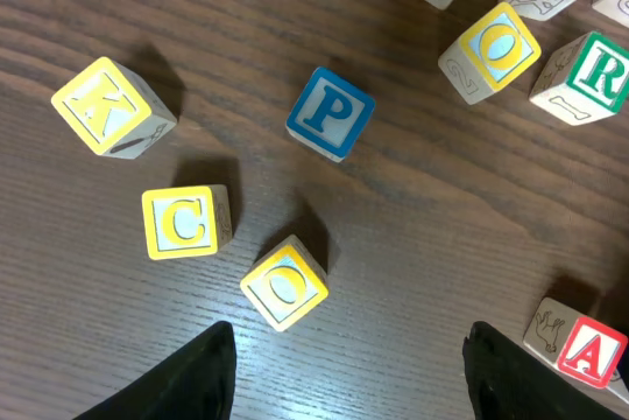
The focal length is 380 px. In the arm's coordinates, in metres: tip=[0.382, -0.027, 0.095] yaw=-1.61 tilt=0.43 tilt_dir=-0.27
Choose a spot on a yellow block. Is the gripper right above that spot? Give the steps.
Yellow block: at (283, 287)
Spot straight below the gripper: (327, 273)
Error right in the image: about -0.020 m
Error up in the image: about -0.004 m
Image right, in the arm's axes = (cos(yaw), sin(yaw)) = (cos(-1.61), sin(-1.61)) = (-0.039, -0.999)
Image up, in the arm's axes = (-sin(yaw), cos(yaw)) = (0.999, -0.039)
Move = error right * image right + error up * image up = -0.020 * (-0.039, -0.999) + (-0.004) * (0.999, -0.039) = (-0.003, 0.020) m
Goal = tip + move = (0.382, -0.027) + (-0.003, 0.020) = (0.379, -0.007) m
Length of the move = sqrt((-0.003)^2 + 0.020^2) = 0.02022 m
Lined up (within 0.02 m)? 0.02022 >= 0.02, so no
